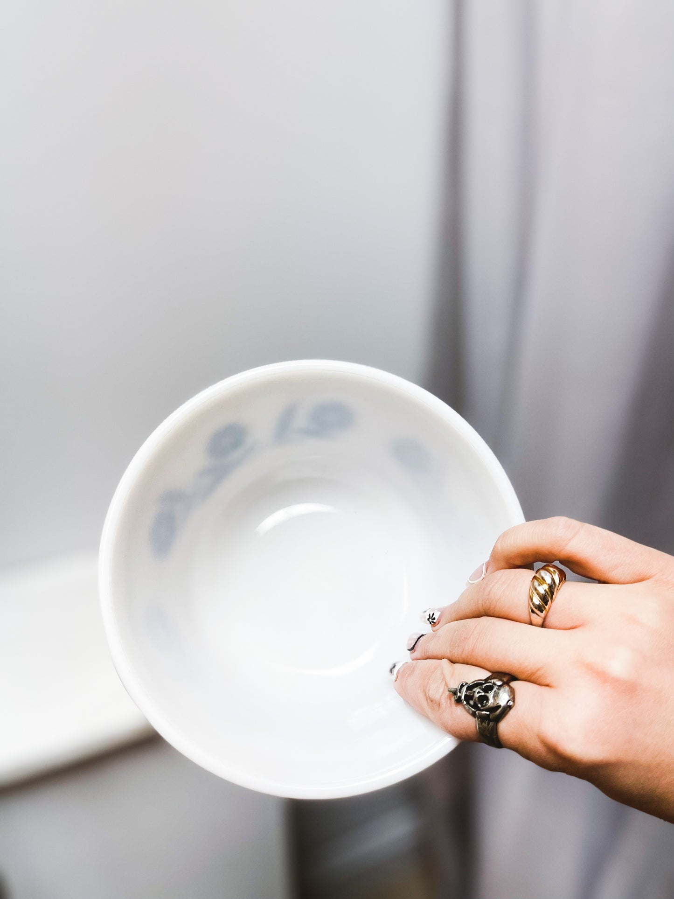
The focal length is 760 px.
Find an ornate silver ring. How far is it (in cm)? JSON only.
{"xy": [487, 703], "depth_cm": 21.6}
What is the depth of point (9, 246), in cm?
32.4
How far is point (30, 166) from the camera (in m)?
0.310
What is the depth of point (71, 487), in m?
0.383
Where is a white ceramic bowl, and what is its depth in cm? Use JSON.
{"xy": [294, 573], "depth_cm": 30.9}
